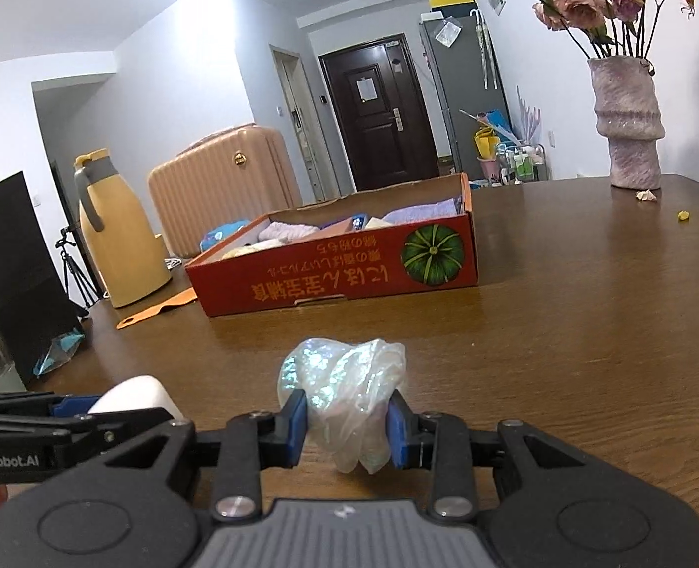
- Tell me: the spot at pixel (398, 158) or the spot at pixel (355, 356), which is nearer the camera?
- The spot at pixel (355, 356)
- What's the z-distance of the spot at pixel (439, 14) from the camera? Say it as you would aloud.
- Two hundred forty centimetres
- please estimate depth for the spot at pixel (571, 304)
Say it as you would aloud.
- Twenty-six centimetres
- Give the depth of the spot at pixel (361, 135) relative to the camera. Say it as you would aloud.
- Four hundred sixty-four centimetres
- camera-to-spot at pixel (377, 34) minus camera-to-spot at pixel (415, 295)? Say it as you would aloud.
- Three hundred sixty-four centimetres
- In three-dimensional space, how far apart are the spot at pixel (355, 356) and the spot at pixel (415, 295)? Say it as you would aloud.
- Twenty-two centimetres
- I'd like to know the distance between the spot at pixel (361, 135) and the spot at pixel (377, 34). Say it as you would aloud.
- One hundred forty-four centimetres
